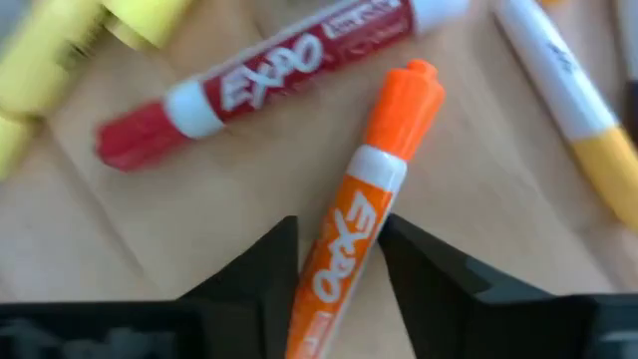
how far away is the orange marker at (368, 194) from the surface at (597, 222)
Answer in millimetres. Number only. 72
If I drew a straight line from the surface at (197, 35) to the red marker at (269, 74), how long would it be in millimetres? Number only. 30
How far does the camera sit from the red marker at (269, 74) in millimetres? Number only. 87
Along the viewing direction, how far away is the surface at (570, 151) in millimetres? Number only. 95
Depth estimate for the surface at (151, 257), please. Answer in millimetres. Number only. 104
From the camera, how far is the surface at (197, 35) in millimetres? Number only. 98
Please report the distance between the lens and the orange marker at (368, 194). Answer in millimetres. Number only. 83
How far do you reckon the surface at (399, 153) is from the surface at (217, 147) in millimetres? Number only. 54
